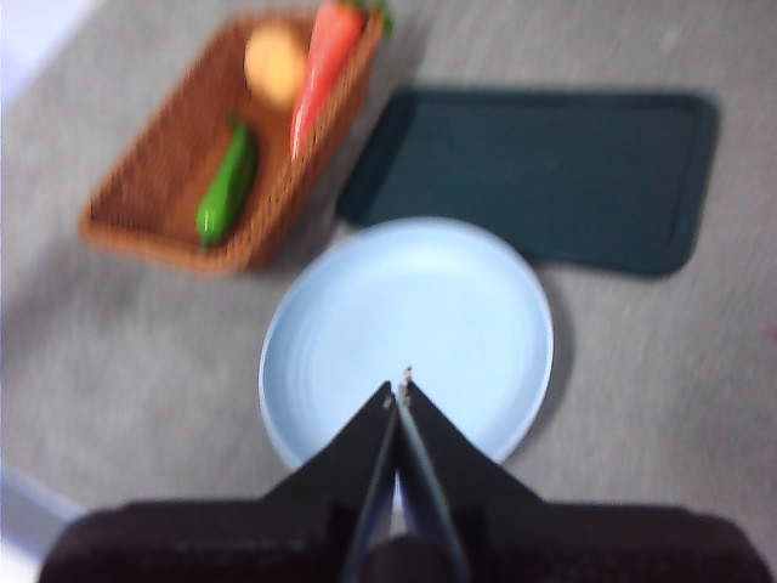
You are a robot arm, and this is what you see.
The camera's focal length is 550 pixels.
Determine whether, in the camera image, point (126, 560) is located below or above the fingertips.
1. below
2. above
1
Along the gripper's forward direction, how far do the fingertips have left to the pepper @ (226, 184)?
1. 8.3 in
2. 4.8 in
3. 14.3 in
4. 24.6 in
3
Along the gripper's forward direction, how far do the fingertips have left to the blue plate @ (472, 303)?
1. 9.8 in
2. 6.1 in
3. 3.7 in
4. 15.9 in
1
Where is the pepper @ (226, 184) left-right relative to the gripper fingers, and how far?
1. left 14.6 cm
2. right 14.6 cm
1
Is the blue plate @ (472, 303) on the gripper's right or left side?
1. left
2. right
2
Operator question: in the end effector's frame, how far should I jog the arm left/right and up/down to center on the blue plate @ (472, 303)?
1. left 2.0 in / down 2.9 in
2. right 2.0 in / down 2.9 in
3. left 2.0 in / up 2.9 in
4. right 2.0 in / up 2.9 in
2
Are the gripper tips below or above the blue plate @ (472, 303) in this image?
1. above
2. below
2
